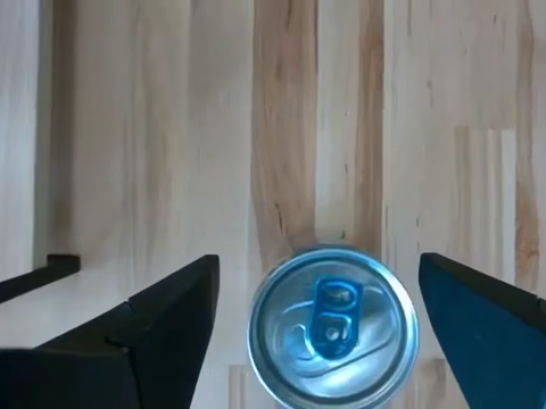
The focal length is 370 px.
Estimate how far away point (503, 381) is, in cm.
7.2
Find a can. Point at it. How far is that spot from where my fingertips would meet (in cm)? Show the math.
Where the fingertips would meet: at (323, 272), depth ≈ 11.0 cm
Can: at (333, 319), depth ≈ 17.6 cm
Ahead = object depth − fingertip depth = 17.6 − 11.0 = 6.6 cm
Right of the fingertips ≈ 1.1 cm
Down from the fingertips ≈ 3.4 cm
Distance = √(ahead² + right² + down²) = √(6.6² + 1.1² + 3.4²) = 7.5 cm
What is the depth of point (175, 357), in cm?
7.5
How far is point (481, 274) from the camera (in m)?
0.089
